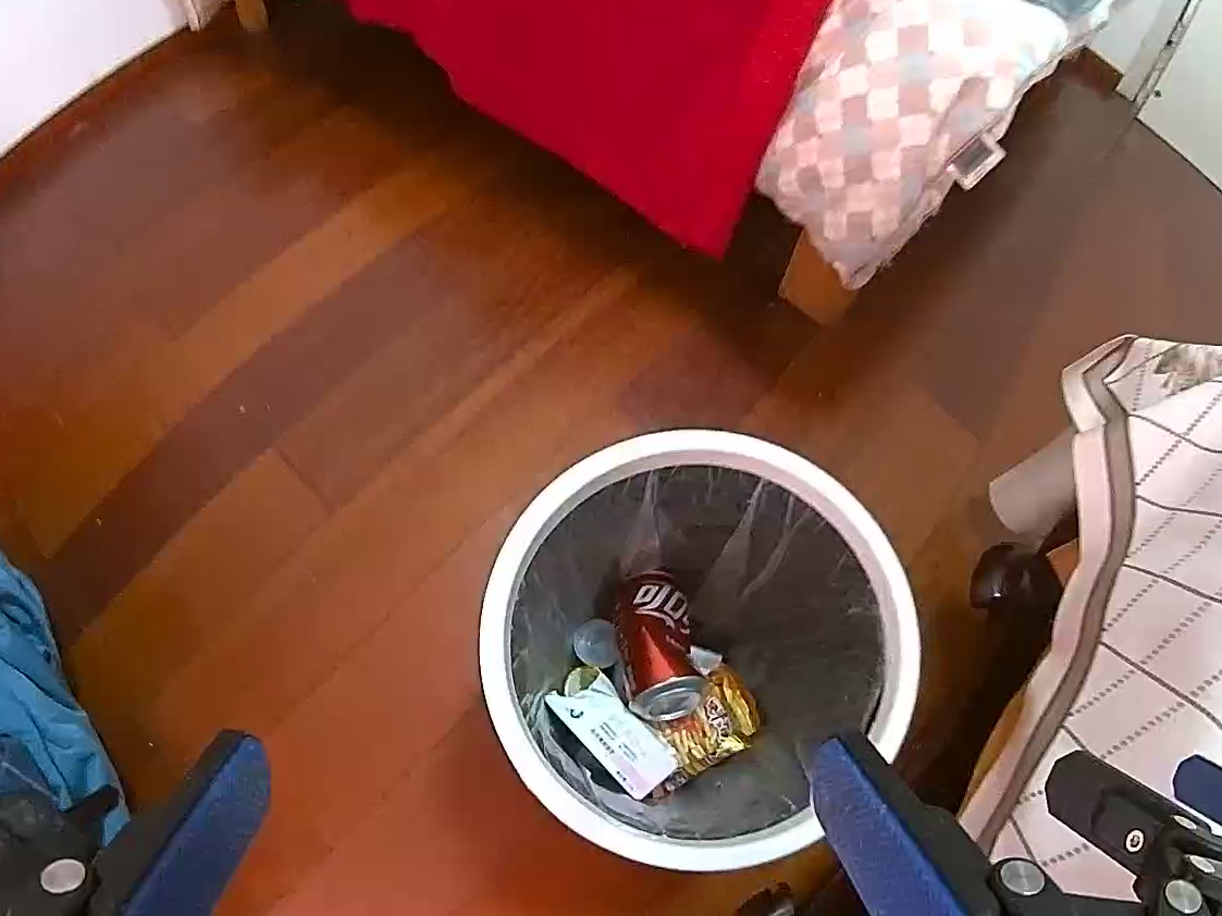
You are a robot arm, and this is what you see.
would the red can be more than 10 centimetres across
Options: No | Yes
No
The red can length?
Options: 7.0 centimetres | 11.5 centimetres
11.5 centimetres
What's the camera depth reading for the trash bin?
Options: 25.9 centimetres | 44.1 centimetres
44.1 centimetres
